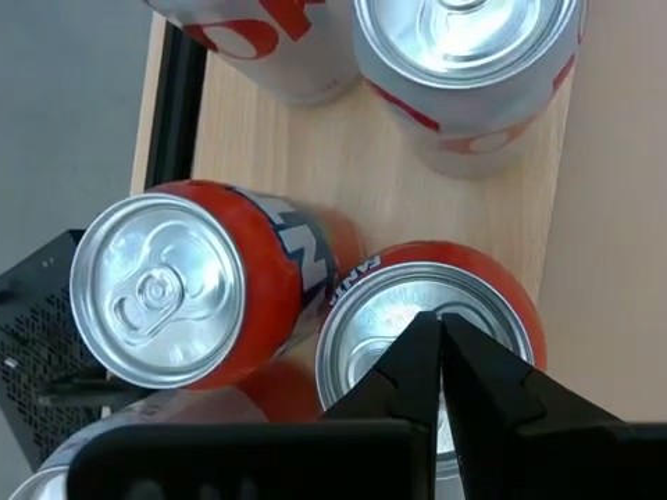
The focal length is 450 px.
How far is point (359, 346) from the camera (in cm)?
11.8
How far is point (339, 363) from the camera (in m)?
0.119
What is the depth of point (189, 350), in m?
0.122
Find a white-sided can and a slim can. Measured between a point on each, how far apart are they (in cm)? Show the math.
White-sided can: pixel (464, 60), depth ≈ 10.8 cm
Slim can: pixel (211, 263), depth ≈ 12.2 cm
Gap in the image plane ≈ 8.3 cm
Depth gap = 12.2 - 10.8 = 1.4 cm
Total distance = √(gap in the image plane² + depth gap²) = √(8.3² + 1.4²) = 8.4 cm
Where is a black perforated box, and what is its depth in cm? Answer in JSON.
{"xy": [13, 317], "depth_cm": 66.9}
